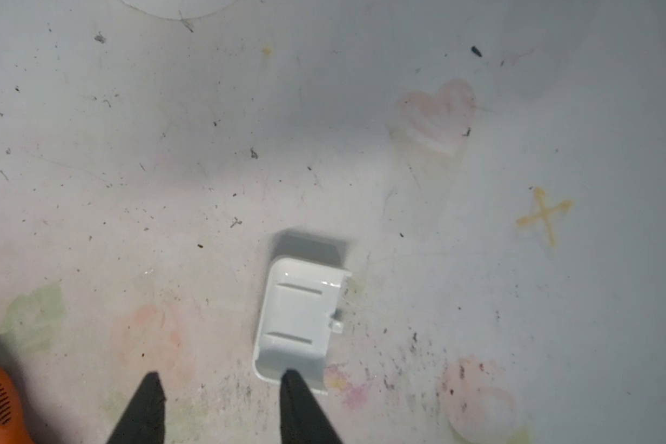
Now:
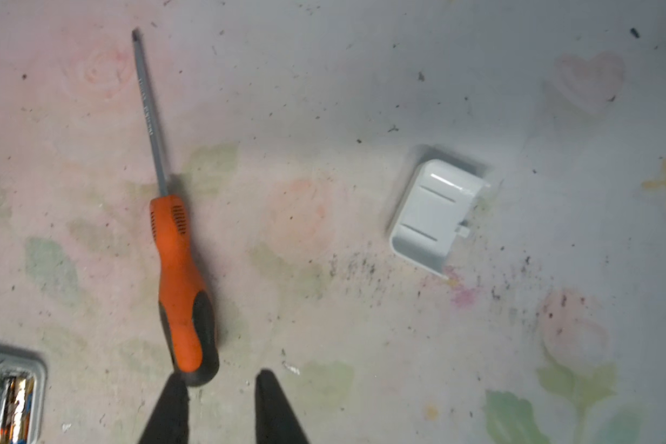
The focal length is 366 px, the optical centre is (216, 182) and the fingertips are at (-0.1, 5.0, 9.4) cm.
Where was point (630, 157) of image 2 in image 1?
[499, 194]
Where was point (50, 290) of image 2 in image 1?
out of view
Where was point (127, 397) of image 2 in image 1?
out of view
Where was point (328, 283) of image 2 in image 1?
[202, 419]
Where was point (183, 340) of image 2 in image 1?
out of view
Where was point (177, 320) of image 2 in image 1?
out of view
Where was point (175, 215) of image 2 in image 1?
out of view
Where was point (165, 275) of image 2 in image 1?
out of view
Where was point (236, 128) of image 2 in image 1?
[54, 264]
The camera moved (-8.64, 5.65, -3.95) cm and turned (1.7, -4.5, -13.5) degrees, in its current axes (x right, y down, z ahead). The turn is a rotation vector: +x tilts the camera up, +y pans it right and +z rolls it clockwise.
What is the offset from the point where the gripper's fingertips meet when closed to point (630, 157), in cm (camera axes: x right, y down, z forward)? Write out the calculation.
Same point in image 1: (499, 194)
Lens distortion: small
With the camera's turn undone = (499, 194) rotated by (-1.7, 4.5, 13.5) degrees = (536, 280)
Shift in y = 280 - 157 = 123 px
Pixels from centre = 280 - 182 = 98 px
Depth = (focal length × move down - pixels from centre × move ahead) / shift = (366 × 5.65 - 98 × (-3.95)) / 123 = (2067.9 - (-387.1)) / 123 = 2455 / 123 = 20.0 cm
Right of the camera = (x - centre x) × depth / focal length = (630 - 216) × 20.0 / 366 = 22.6 cm
Down from the camera = (y - centre y) × depth / focal length = (157 - 182) × 20.0 / 366 = -1.4 cm
Offset = (right, down, depth) - fingertips = (22.6, -1.4, 20.0) - (-0.1, 5.0, 9.4) = (22.7, -6.4, 10.6) cm
Between the fingers? no
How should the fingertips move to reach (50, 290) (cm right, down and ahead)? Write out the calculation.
Same point in image 1: out of view, so can't triangulate
Depth ≈ 24.1 cm
Right of the camera ≈ -11.0 cm
Down from the camera ≈ 6.7 cm
Offset = (right, down, depth) - fingertips = (-11.0, 6.7, 24.1) - (-0.1, 5.0, 9.4) = (-10.9, 1.7, 14.7) cm
Between the fingers? no
